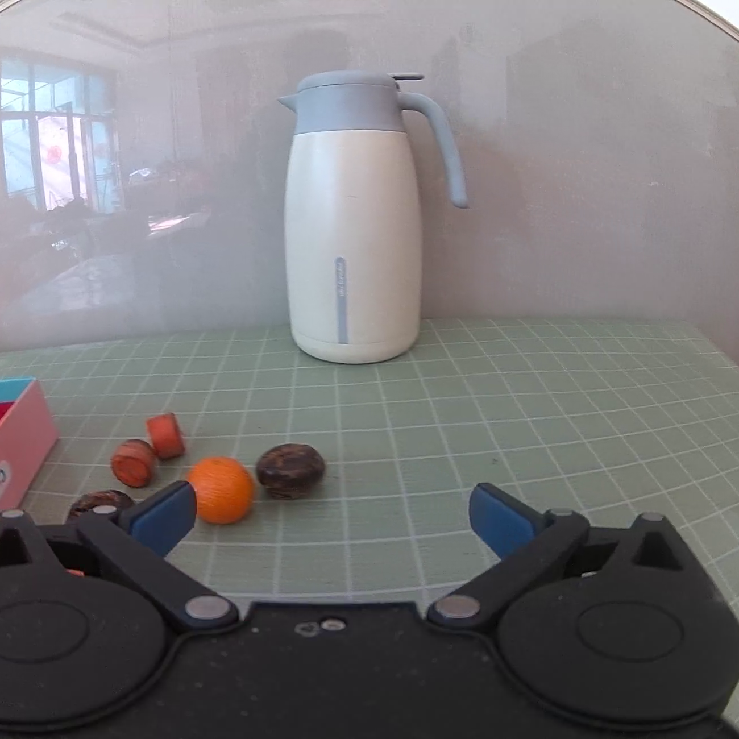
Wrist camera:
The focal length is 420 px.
(1) Can I get the width of the dark brown fruit (millimetres)?
Solution: 41
(2) For my depth test, please say which of the dark brown fruit and the grey-blue lid is the farther object.
Solution: grey-blue lid
(3) how far between the dark brown fruit near (290, 464) and the grey-blue lid near (349, 104)
Answer in millimetres.
Solution: 283
